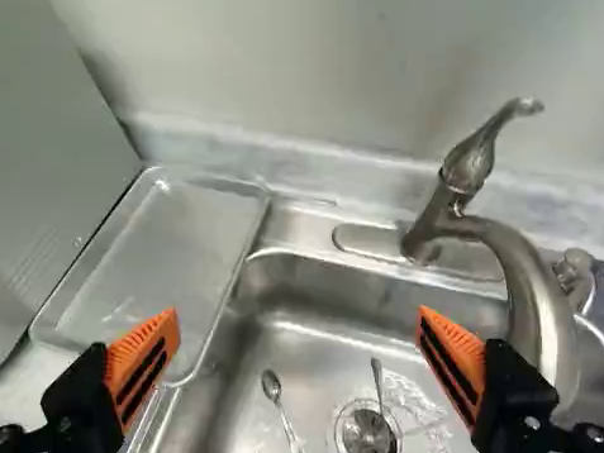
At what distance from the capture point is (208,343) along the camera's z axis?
36.6cm

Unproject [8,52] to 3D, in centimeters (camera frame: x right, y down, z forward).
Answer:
(-29.7, -17.6, 30.2)

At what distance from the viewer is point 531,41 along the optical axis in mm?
321

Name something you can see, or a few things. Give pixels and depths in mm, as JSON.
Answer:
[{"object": "shallow metal tray", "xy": [169, 233], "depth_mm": 486}]

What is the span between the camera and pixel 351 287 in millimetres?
498

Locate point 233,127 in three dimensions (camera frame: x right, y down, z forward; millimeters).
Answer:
(-110, -157, 493)

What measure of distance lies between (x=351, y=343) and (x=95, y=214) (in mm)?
496

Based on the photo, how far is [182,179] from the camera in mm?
538

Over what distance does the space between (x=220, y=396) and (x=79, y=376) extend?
448 millimetres

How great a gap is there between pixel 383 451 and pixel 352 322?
0.220 m

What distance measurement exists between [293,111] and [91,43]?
305mm

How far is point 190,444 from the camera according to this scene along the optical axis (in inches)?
16.22

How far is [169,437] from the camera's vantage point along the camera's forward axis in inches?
13.49

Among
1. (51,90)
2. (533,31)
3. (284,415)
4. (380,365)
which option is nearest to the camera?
(533,31)

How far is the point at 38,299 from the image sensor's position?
0.379 meters

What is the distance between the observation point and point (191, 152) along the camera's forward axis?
526 millimetres

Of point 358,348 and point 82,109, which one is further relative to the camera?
point 358,348
